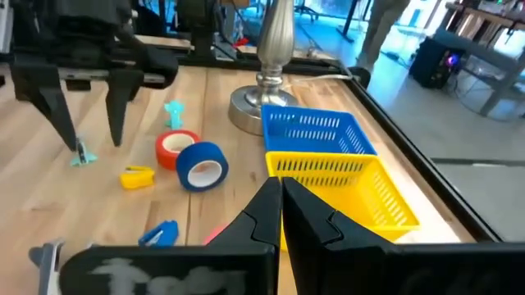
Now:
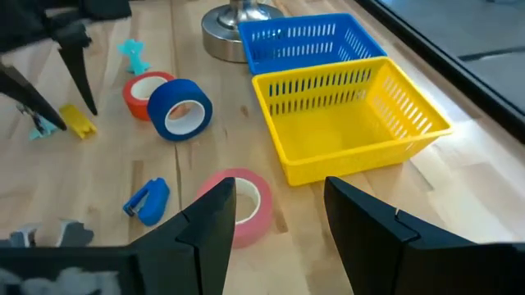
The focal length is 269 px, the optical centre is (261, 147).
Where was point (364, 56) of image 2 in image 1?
[359, 150]
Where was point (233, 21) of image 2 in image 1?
[256, 100]
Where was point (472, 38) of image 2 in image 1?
[464, 144]
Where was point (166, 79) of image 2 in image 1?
[193, 138]
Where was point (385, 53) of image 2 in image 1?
[376, 153]
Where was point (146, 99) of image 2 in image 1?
[175, 152]
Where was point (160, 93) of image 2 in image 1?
[190, 151]
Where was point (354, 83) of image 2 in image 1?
[348, 172]
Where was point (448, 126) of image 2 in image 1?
[418, 223]
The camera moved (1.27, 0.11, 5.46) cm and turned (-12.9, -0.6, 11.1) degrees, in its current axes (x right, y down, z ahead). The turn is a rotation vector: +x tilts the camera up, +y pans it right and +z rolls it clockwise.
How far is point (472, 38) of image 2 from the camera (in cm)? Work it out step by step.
Match in image 1: (464, 144)
Lens distortion: small
Without the rotation = (464, 144) rotated by (12.9, 0.6, -11.1) degrees = (467, 40)
Shift in x = 467 - 472 = -5 px, too small to triangulate
Depth ≈ 213.9 cm
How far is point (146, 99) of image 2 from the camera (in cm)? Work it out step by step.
Match in image 1: (175, 152)
Lens distortion: small
Without the rotation = (175, 152) rotated by (12.9, 0.6, -11.1) degrees = (174, 108)
Shift in x = 174 - 146 = 28 px
Pixels from centre = 174 - 261 = -87 px
Depth = (focal length × move right - pixels from centre × move ahead) / shift = (269 × 1.27 - (-87) × 5.46) / 28 = (341.63 - (-475.02)) / 28 = 816.65 / 28 = 29.2 cm
